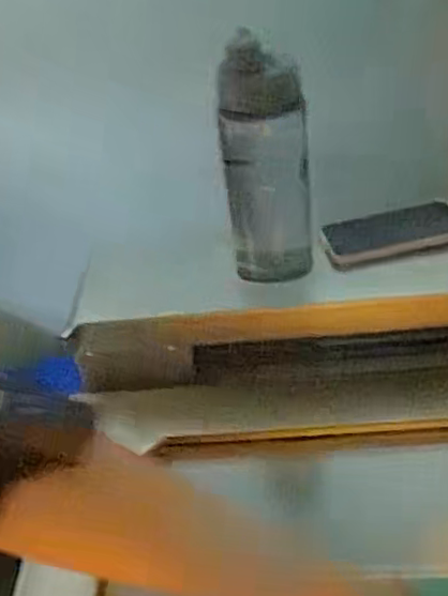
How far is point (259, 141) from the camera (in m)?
0.664
